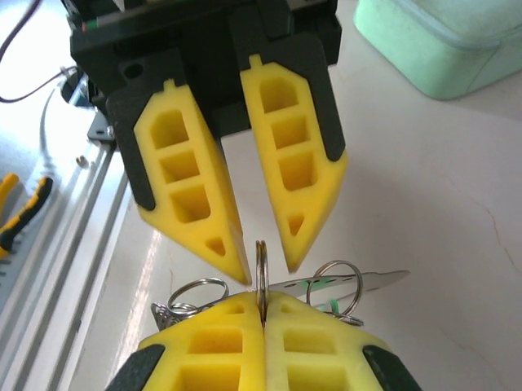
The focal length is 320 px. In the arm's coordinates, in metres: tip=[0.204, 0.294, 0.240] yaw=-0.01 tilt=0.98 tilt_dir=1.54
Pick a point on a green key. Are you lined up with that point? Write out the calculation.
Green key: at (372, 279)
Spot straight below the gripper: (254, 353)
Gap right in the picture: about 0.117 m
Gap up in the picture: about 0.068 m
Picture right, in the arm's axes = (cos(yaw), sin(yaw)) = (cos(-0.01), sin(-0.01)) = (1.000, -0.010)
Picture up, in the arm's axes = (-sin(yaw), cos(yaw)) = (0.010, 1.000)
Move = gap right * picture right + gap up * picture up = 0.117 * (1.000, -0.010) + 0.068 * (0.010, 1.000) = (0.118, 0.067) m
New position = tip + move = (0.204, 0.294) + (0.118, 0.067) = (0.322, 0.361) m
Distance to move = sqrt(0.118^2 + 0.067^2) = 0.136 m
Lined up (within 0.02 m)? 0.136 >= 0.02, so no
